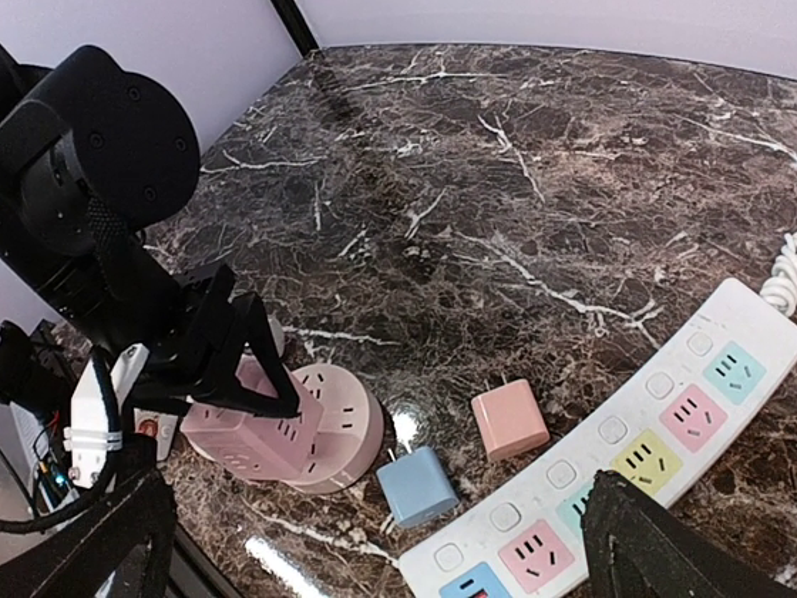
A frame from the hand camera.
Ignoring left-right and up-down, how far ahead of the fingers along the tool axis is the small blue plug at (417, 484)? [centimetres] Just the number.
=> 14.0
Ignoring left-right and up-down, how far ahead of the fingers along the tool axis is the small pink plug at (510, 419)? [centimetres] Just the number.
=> 16.3
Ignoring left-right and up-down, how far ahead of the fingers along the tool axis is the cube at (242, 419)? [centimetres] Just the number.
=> 12.9
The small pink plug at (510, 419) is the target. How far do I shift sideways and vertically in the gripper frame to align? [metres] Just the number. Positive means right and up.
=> (0.084, -0.136)
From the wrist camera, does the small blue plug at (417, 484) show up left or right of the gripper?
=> right
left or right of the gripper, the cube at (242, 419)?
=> left
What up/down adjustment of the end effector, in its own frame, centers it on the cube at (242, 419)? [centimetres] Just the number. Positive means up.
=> -10.3
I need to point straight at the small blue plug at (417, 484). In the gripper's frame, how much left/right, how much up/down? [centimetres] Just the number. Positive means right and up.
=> (2.4, -17.3)
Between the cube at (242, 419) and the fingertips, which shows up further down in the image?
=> the fingertips
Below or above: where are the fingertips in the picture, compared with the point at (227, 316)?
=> below
